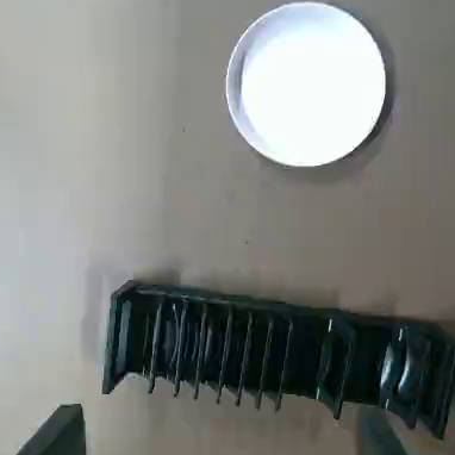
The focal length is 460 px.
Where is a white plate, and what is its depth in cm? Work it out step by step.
Position in the image: (307, 68)
Opposite edges: (306, 2), (306, 166)
Size in the image = 166 − 2 = 164 px
Actual size ≈ 18.7 cm
Depth = focal length × actual size / size in the image = 460 × 18.7 / 164 = 52.5 cm
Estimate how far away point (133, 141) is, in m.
0.563
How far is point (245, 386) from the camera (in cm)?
56.1
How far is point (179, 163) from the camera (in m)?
0.566
